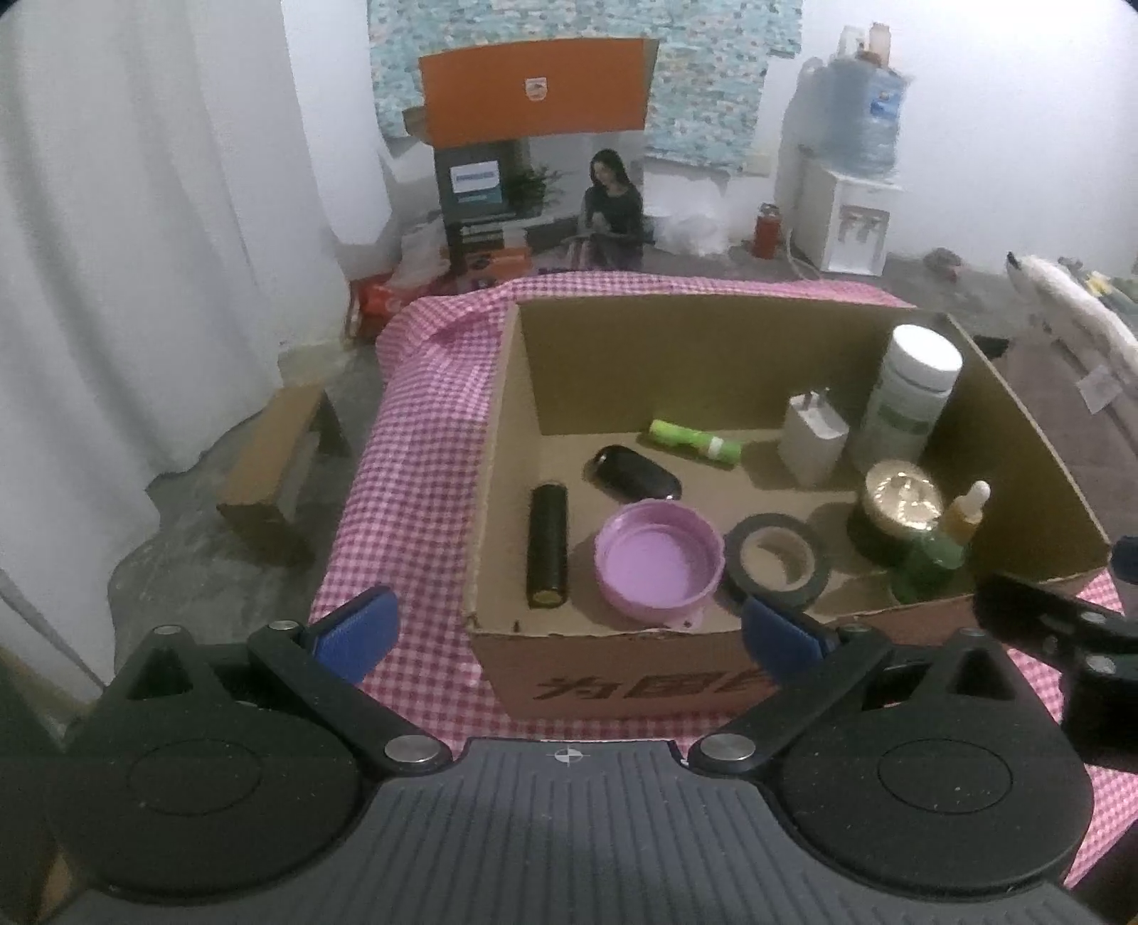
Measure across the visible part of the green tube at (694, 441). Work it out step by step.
True size: about 6.7 cm
Edge pixels: (648, 428), (741, 456)
Size in pixels = sqrt((741 - 648)^2 + (456 - 428)^2) = 97 px
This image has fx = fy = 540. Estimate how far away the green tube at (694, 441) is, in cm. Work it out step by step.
Depth = focal length * true size / size in pixels = 540 * 6.7 / 97 = 37.3 cm
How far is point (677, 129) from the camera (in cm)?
141.9
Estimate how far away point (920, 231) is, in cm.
155.7
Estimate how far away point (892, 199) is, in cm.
131.1
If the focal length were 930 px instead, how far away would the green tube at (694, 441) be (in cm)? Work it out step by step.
Depth = focal length * true size / size in pixels = 930 * 6.7 / 97 = 64.2 cm
